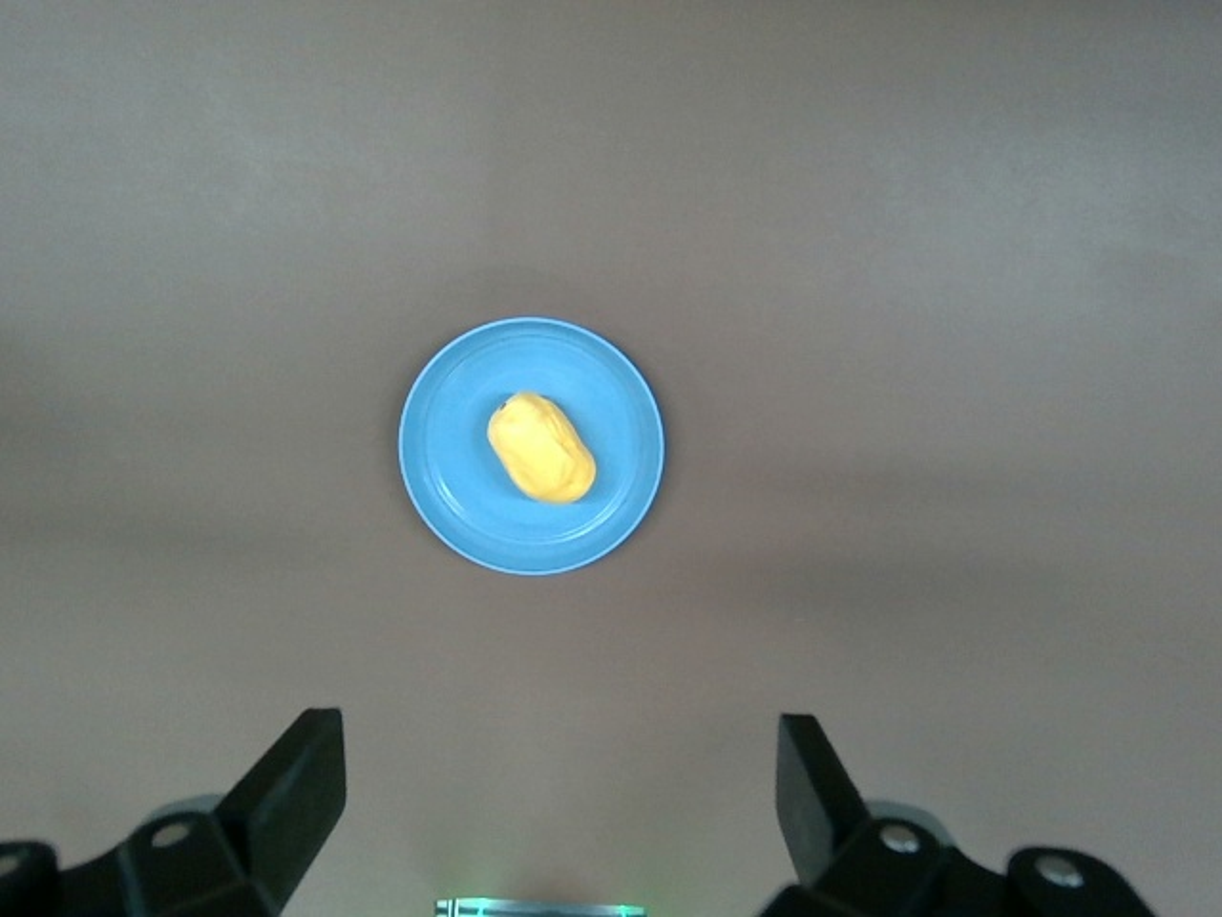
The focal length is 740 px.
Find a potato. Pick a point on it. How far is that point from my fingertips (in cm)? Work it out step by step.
Where the fingertips would meet: at (567, 730), depth ≈ 16.4 cm
Potato: at (541, 449), depth ≈ 52.7 cm
Forward = object depth - fingertip depth = 52.7 - 16.4 = 36.3 cm
Right of the fingertips ≈ -4.2 cm
Down from the fingertips ≈ -6.8 cm
Total distance = √(forward² + right² + down²) = √(36.3² + (-4.2)² + (-6.8)²) = 37.2 cm
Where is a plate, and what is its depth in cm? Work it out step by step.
Location: (464, 495)
Edges: (400, 446), (663, 446)
Apparent size = 663 - 400 = 263 px
Actual size ≈ 19.9 cm
Depth = focal length × actual size / apparent size = 740 × 19.9 / 263 = 56.0 cm
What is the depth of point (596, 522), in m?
0.581
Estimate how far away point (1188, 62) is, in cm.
53.2
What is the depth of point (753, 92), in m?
0.527
